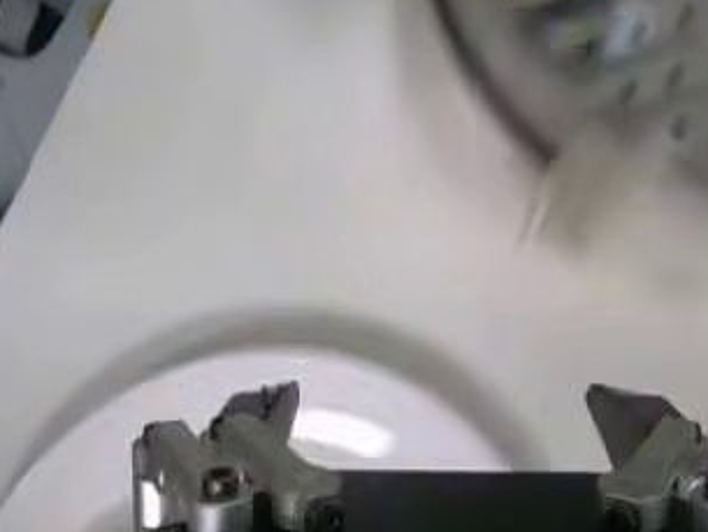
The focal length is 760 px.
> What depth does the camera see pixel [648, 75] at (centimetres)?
That's 32 centimetres.
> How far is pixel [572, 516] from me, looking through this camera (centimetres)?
The depth is 15 centimetres.
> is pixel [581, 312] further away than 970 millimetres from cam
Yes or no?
no
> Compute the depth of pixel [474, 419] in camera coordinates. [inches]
I'd say 18 inches.
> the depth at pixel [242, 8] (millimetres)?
The camera is 455 millimetres from pixel [242, 8].
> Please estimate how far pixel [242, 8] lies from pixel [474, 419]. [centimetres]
That's roughly 28 centimetres.
